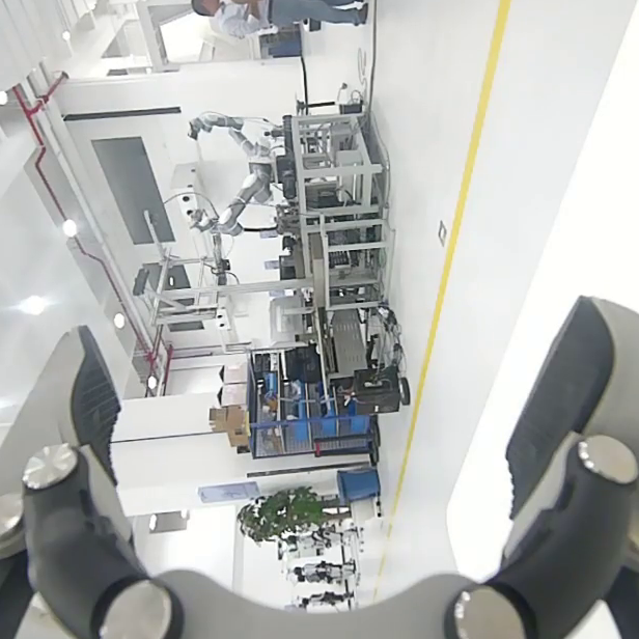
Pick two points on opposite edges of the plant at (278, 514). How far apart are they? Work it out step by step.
True size ≈ 106.3 cm
Edge pixels: (241, 528), (321, 499)
Apparent size = √((321 − 241)² + (528 − 499)²) = 85 px
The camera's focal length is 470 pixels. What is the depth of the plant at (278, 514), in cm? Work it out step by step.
Distance = focal length × true size / apparent size = 470 × 106.3 / 85 = 587.8 cm
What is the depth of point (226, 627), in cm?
5.6
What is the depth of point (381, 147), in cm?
431.3
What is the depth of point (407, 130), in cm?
340.7
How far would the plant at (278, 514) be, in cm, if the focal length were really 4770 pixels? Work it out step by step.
Distance = focal length × true size / apparent size = 4770 × 106.3 / 85 = 5965.3 cm
